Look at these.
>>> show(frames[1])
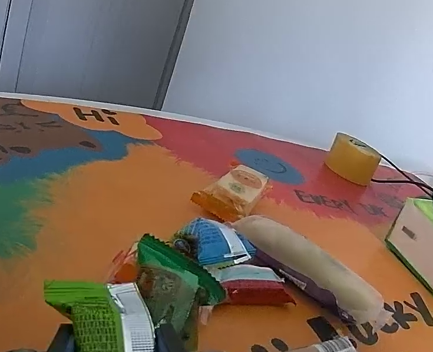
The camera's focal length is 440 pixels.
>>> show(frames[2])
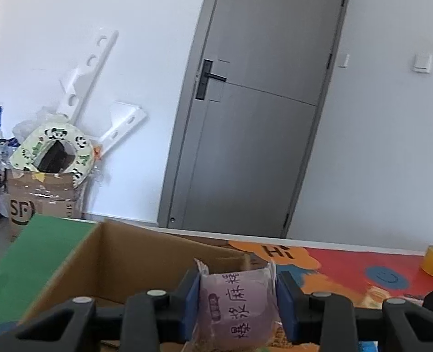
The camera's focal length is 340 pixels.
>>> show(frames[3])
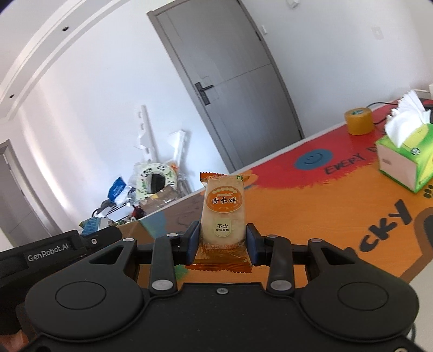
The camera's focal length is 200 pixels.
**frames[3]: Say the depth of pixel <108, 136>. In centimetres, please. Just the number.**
182.6

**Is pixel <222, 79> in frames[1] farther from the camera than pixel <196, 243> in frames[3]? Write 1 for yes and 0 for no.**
1

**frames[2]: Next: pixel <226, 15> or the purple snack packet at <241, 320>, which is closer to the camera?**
purple snack packet at <241, 320>

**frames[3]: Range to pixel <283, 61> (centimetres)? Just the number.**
147.8

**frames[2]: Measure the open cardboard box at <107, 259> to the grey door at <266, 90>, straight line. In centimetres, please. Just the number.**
178.7

